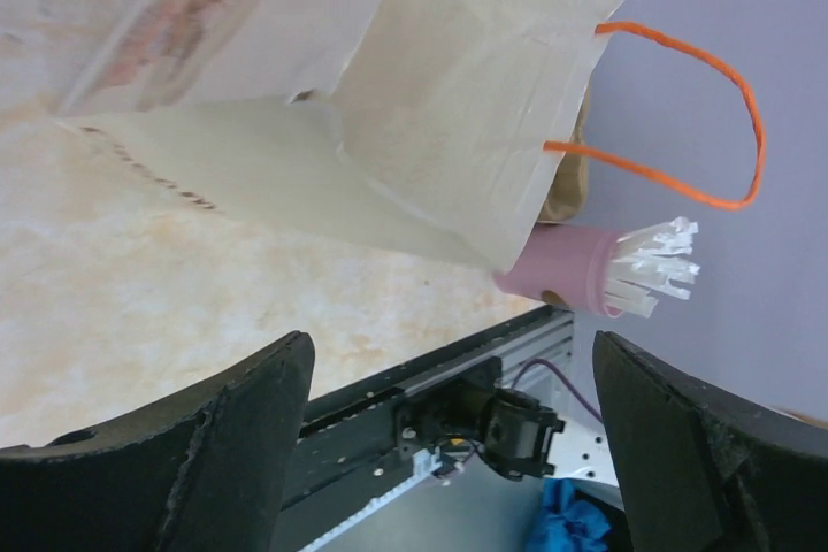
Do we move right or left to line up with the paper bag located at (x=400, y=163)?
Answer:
Left.
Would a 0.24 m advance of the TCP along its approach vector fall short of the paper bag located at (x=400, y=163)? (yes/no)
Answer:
No.
